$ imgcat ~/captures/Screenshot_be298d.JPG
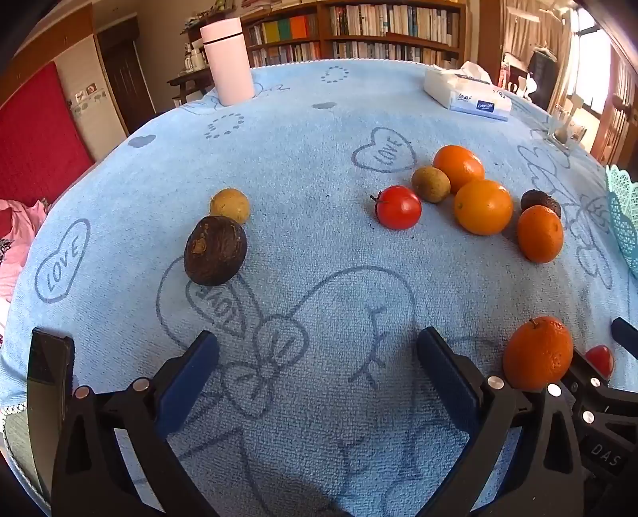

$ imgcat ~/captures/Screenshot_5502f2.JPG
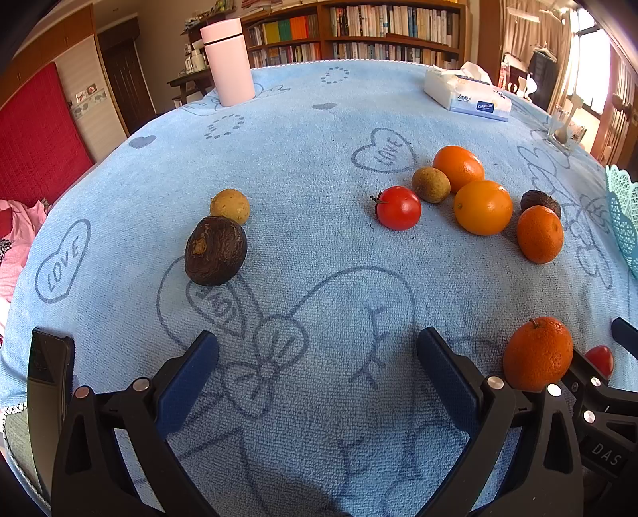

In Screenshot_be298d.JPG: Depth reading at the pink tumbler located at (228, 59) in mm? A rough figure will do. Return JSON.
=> {"value_mm": 262}
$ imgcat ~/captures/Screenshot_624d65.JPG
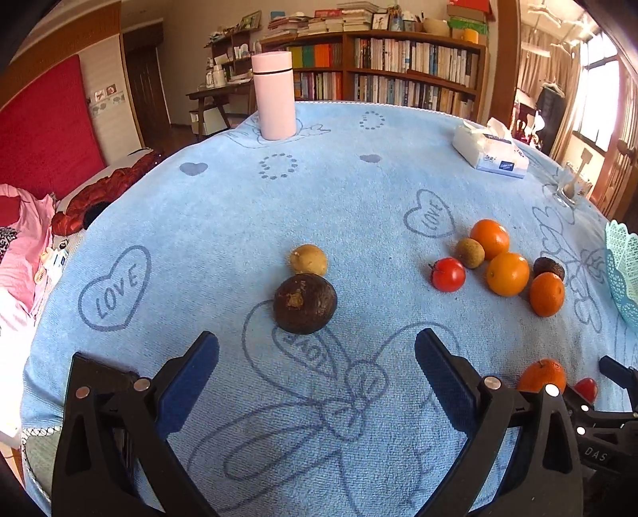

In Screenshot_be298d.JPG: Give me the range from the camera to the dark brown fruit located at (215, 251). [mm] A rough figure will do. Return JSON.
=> {"value_mm": 118}
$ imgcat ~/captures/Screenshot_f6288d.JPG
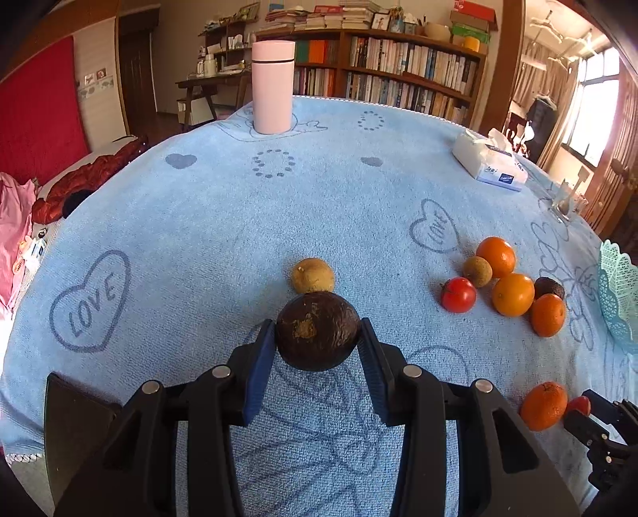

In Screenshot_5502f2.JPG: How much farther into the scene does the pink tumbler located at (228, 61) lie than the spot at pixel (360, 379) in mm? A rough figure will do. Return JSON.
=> {"value_mm": 169}
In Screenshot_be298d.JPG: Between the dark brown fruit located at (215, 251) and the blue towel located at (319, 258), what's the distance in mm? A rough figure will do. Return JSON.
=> {"value_mm": 56}
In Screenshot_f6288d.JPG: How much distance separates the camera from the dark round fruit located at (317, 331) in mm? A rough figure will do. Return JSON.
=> {"value_mm": 107}
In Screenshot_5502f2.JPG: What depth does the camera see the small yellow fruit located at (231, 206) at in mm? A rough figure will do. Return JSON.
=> {"value_mm": 141}
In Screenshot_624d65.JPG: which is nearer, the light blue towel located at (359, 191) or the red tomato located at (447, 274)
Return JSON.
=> {"value": "red tomato"}
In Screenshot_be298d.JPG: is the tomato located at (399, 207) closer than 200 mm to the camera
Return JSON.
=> {"value": true}
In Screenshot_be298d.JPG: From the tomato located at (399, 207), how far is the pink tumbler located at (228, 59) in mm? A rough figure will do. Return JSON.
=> {"value_mm": 358}
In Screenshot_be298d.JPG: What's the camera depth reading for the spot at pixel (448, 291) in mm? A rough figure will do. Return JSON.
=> {"value_mm": 118}
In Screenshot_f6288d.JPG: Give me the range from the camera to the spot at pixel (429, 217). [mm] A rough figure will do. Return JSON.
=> {"value_mm": 232}
